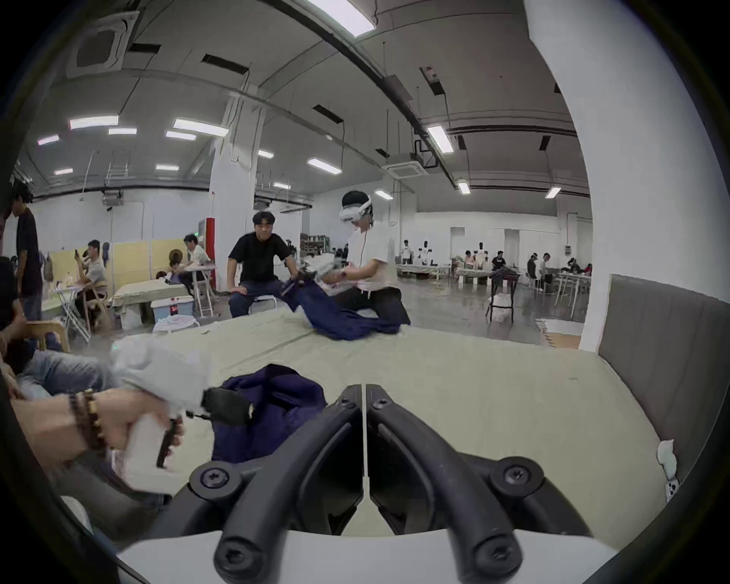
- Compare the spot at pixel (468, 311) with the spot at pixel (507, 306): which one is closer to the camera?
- the spot at pixel (507, 306)
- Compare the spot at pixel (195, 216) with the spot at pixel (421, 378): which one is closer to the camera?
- the spot at pixel (421, 378)
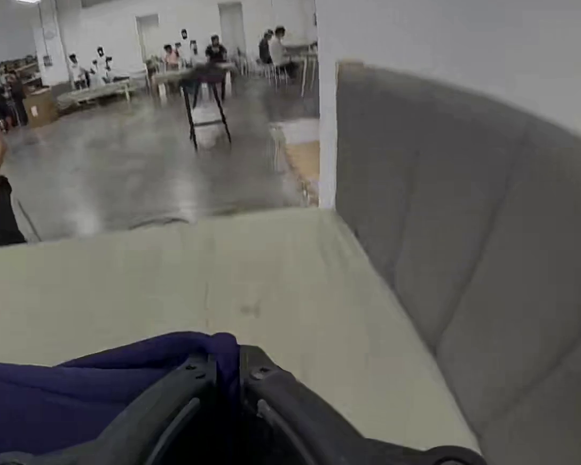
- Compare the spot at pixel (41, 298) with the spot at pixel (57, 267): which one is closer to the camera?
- the spot at pixel (41, 298)
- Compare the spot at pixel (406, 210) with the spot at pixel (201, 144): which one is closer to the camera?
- the spot at pixel (406, 210)
